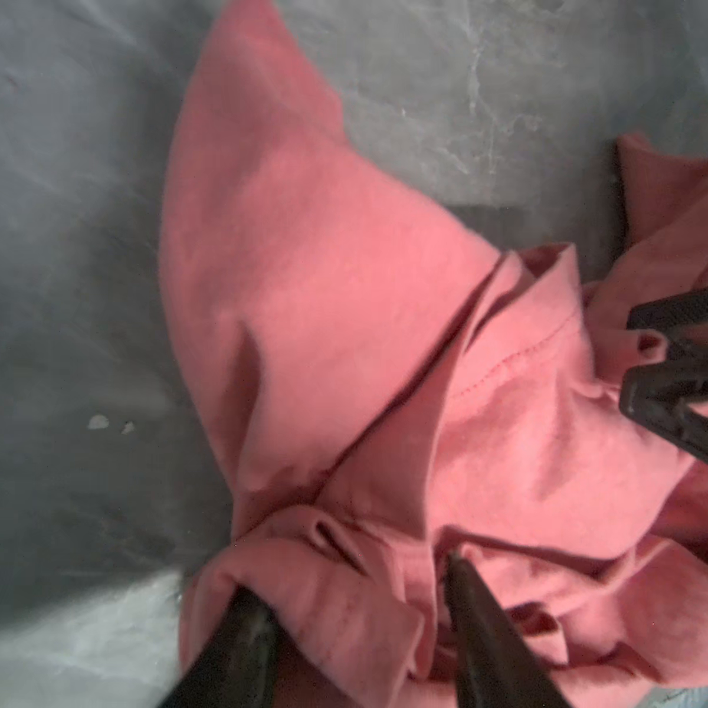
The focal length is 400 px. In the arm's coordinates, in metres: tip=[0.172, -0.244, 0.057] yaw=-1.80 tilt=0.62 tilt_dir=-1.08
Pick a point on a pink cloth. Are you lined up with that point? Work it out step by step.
Pink cloth: at (400, 364)
Going straight down, the gripper lands at: (367, 586)
Error right in the image ≈ 0.012 m
Error up in the image ≈ 0.049 m
Image right, in the arm's axes = (cos(yaw), sin(yaw)) = (cos(-1.80), sin(-1.80)) = (-0.227, -0.974)
Image up, in the arm's axes = (-sin(yaw), cos(yaw)) = (0.974, -0.227)
Move = error right · image right + error up · image up = 0.012 · (-0.227, -0.974) + 0.049 · (0.974, -0.227) = (0.045, -0.023) m
Goal = tip + move = (0.172, -0.244) + (0.045, -0.023) = (0.217, -0.267) m
Distance to move = √(0.045² + (-0.023)²) = 0.051 m
Lined up (within 0.02 m)? 0.051 ≥ 0.02, so no
